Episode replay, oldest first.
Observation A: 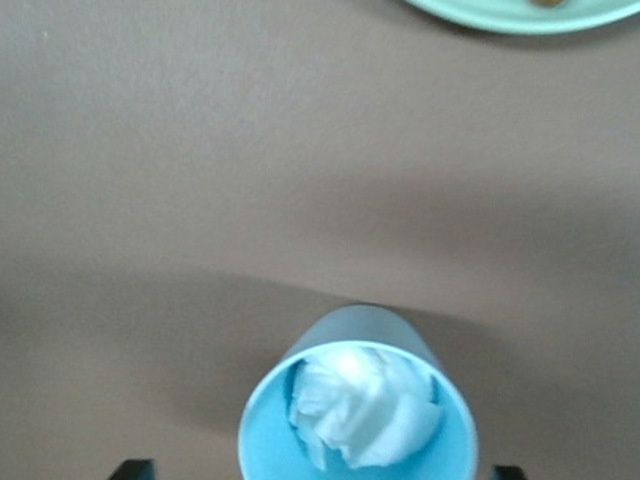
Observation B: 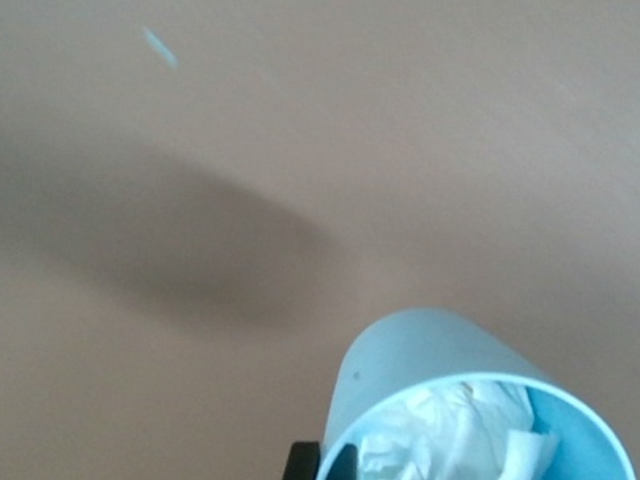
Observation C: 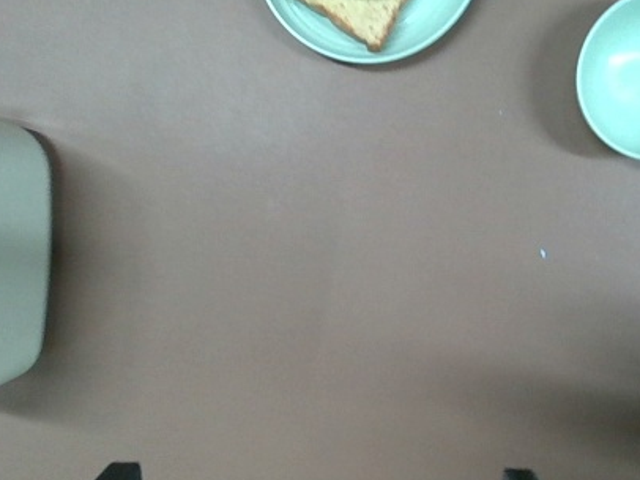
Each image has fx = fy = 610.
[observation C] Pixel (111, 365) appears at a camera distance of 62.2 centimeters.
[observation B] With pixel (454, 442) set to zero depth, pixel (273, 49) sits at 8.8 centimeters.
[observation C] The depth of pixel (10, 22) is 60.2 centimeters.
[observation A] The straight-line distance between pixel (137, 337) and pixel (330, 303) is 8.9 centimeters.
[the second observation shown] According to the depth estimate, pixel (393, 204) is 29.3 centimeters from the camera.
